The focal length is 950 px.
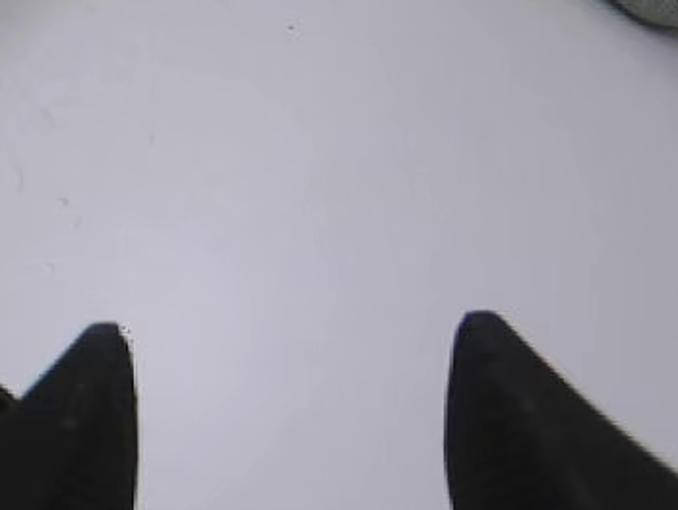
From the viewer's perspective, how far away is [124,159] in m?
0.410

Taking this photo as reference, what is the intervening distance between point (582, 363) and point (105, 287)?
0.191 meters

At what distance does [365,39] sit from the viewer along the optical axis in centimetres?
46.5

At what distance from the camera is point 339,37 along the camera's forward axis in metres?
0.464

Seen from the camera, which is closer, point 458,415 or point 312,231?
point 458,415

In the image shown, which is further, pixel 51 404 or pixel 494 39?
pixel 494 39

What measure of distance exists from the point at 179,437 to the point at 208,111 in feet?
0.505

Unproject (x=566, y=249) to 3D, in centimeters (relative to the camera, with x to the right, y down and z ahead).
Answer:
(9.8, -0.3, 41.3)

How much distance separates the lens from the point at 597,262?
411 mm

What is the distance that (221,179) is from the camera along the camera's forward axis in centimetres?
41.0

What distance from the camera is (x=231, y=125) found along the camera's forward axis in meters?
0.427

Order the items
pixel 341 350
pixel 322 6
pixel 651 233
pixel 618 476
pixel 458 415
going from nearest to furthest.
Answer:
pixel 618 476 → pixel 458 415 → pixel 341 350 → pixel 651 233 → pixel 322 6

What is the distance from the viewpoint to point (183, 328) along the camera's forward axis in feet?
1.218

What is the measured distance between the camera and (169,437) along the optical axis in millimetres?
349

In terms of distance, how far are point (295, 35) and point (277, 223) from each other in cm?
11.1

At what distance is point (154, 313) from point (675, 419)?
205 millimetres

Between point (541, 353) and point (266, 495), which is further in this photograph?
point (541, 353)

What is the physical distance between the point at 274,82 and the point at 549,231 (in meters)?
0.143

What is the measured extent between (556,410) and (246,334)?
28.4cm

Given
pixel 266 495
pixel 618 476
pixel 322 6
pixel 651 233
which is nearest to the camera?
pixel 618 476

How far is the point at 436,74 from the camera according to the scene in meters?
0.459

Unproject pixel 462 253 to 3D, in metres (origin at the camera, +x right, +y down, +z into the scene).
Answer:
(0.052, -0.001, 0.405)

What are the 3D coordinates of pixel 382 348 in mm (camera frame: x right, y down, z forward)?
(17, 36, 378)
